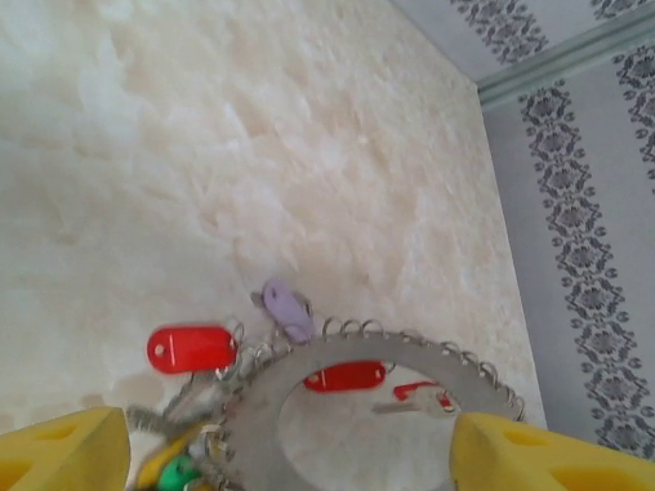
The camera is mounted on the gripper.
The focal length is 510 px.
lateral correction for the red tag at 194,348 = left
the red tag at 194,348 offset from the fingertips along pointing direction (millimeters) = 128
